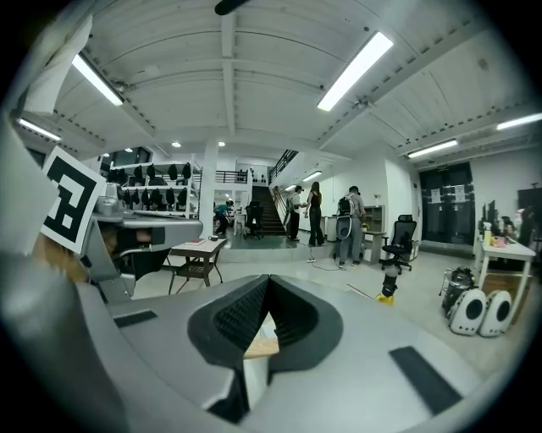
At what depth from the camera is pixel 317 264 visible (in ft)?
8.236

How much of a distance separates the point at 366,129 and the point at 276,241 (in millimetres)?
3424

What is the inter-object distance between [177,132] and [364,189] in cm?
458.8

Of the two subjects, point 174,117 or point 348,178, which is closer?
point 174,117

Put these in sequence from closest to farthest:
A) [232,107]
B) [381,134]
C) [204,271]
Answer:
[204,271] < [232,107] < [381,134]

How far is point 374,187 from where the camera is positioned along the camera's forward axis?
2498 millimetres

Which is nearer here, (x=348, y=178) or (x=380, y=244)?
(x=380, y=244)

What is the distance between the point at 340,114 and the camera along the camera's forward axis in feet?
5.919

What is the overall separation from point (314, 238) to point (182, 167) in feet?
10.593

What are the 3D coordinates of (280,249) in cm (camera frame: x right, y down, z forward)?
(19.5, 78.4, 272.3)

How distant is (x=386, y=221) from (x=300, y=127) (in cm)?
272.8

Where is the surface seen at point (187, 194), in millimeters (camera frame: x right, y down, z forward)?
(-1290, -302, 1765)

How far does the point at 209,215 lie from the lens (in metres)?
2.333

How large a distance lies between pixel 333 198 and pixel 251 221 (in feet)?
8.757

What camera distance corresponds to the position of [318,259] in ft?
9.281

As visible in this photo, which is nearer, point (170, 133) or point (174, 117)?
point (174, 117)

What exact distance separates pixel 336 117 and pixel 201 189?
9.452 ft

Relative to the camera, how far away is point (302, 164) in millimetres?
4149

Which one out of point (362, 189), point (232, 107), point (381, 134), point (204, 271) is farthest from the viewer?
point (362, 189)

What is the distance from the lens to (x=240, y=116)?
2035 millimetres

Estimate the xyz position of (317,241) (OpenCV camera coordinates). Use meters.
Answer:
(1.186, 0.725, 3.223)

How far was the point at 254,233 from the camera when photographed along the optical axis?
4047 millimetres

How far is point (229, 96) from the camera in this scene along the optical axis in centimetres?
141.4
